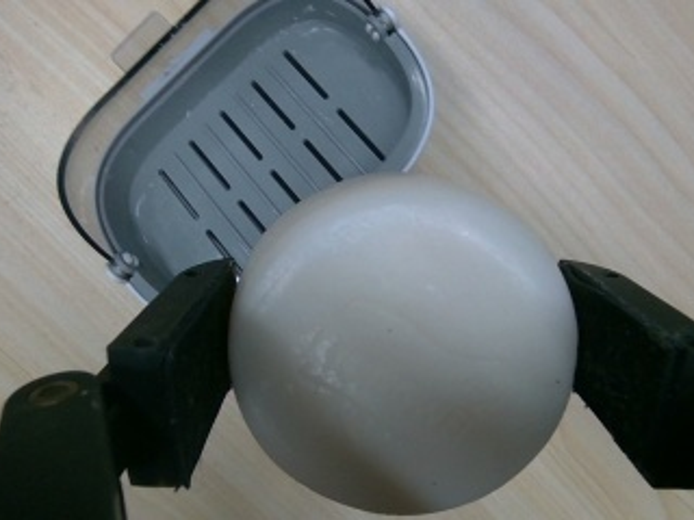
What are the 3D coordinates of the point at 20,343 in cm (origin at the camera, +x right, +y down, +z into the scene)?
(-15.1, 3.9, 22.0)

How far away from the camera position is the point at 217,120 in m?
0.179

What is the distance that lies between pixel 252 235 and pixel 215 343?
0.097 metres

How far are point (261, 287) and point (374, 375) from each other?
24 millimetres

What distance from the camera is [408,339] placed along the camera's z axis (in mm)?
78

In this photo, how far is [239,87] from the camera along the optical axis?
0.582 feet

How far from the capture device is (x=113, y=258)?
166 millimetres

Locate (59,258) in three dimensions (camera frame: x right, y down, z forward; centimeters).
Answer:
(-12.9, 0.0, 21.4)

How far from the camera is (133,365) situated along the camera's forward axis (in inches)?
2.59

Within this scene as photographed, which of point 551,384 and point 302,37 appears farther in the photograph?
point 302,37

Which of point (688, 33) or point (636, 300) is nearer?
point (636, 300)

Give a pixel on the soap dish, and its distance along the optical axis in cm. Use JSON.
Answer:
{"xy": [254, 120], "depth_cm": 17.7}

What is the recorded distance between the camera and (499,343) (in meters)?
0.078

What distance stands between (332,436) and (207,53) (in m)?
0.144

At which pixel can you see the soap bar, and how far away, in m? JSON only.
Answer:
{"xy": [400, 343], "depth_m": 0.078}

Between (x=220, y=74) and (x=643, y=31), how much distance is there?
0.177 m

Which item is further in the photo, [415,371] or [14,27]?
[14,27]

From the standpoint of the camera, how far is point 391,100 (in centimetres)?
17.0

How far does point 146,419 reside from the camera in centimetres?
6.8
